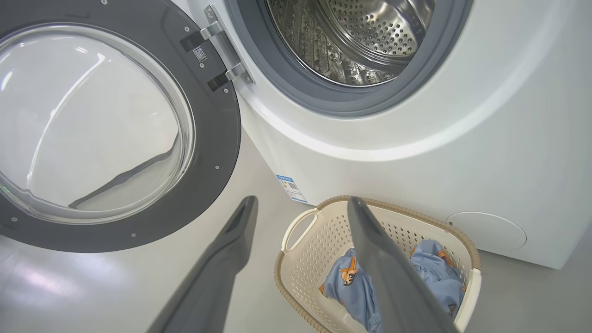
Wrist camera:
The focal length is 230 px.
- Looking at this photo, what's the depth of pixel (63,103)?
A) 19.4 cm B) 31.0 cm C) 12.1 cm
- B
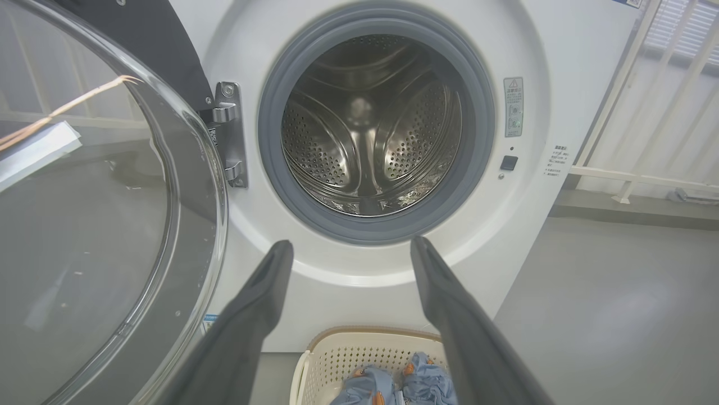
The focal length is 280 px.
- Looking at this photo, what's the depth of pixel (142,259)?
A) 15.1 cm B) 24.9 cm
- B
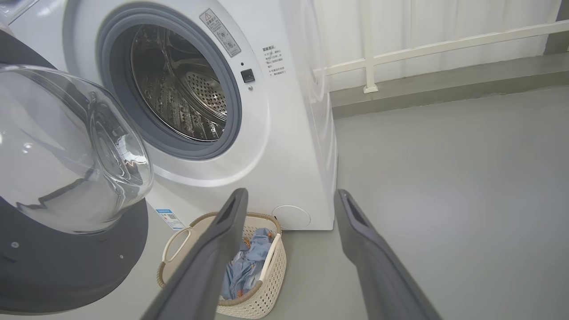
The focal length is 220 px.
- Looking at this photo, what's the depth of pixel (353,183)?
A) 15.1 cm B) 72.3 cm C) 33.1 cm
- B
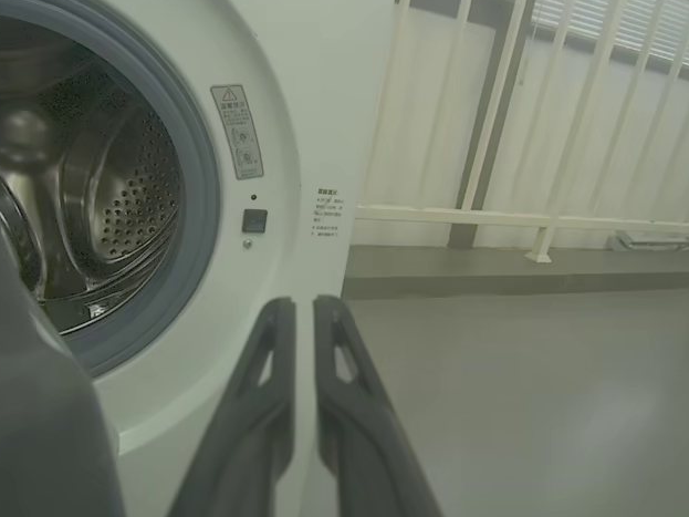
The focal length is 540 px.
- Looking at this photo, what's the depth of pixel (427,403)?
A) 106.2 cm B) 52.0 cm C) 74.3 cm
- A
